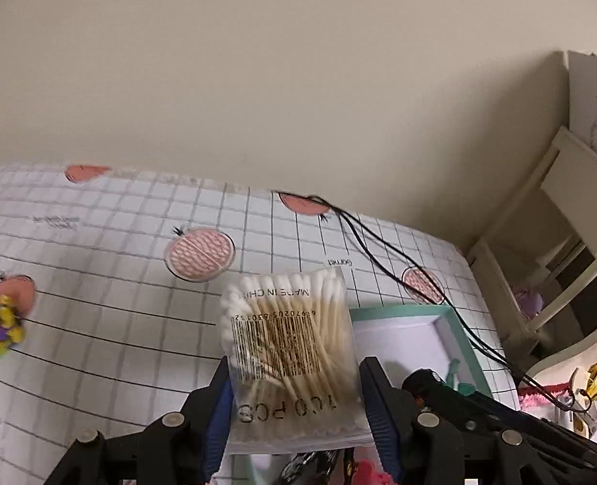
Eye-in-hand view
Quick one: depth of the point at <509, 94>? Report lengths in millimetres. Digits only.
322

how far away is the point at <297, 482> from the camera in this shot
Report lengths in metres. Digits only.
0.146

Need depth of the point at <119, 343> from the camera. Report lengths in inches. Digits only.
7.2

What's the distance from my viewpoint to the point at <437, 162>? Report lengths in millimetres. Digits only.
409

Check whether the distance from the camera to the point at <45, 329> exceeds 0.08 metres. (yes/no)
yes

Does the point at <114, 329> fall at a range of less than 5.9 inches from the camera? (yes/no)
no

